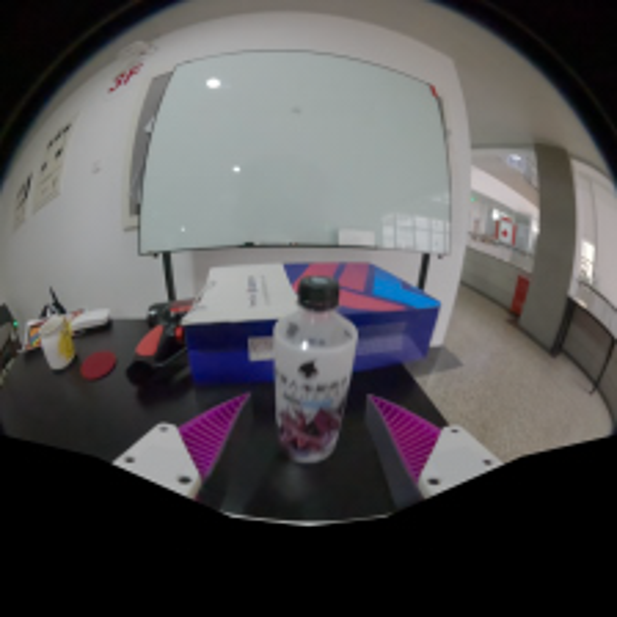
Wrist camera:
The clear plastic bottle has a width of 5.7 centimeters.
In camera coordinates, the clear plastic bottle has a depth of 16.6 centimeters.
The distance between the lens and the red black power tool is 32.0 centimeters.
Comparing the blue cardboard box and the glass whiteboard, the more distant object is the glass whiteboard.
